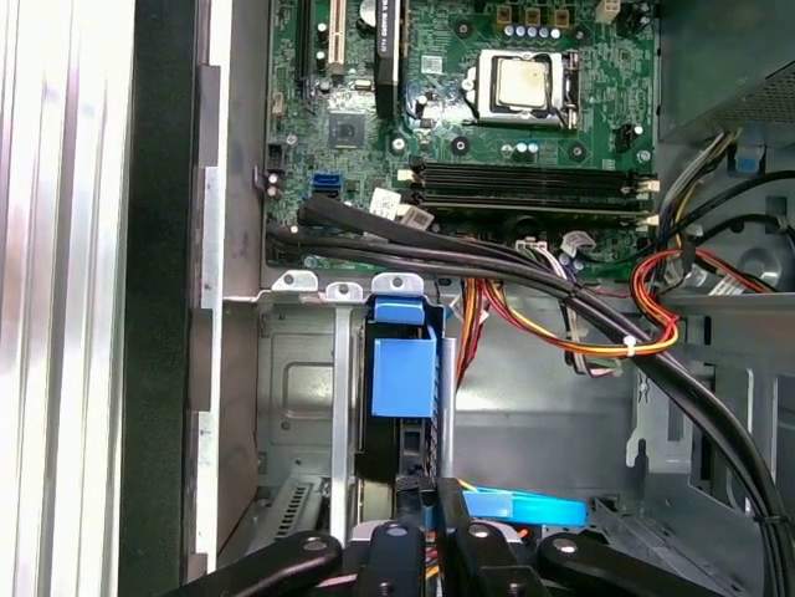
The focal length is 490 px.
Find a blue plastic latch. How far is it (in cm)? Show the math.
Pixel: (390, 310)
Edges: (374, 309), (424, 312)
Size in the image = √((424 - 374)² + (312 - 309)²) = 50 px
True size ≈ 1.6 cm
Depth = focal length × true size / size in the image = 490 × 1.6 / 50 = 15.7 cm
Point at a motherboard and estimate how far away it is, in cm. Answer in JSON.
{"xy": [498, 115], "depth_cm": 30.4}
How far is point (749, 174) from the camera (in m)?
0.326
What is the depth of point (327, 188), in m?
0.300
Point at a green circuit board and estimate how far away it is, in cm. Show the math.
Pixel: (442, 49)
Edges: (268, 111), (652, 111)
Size in the image = 652 - 268 = 384 px
True size ≈ 24.4 cm
Depth = focal length × true size / size in the image = 490 × 24.4 / 384 = 31.1 cm
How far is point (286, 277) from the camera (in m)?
0.163
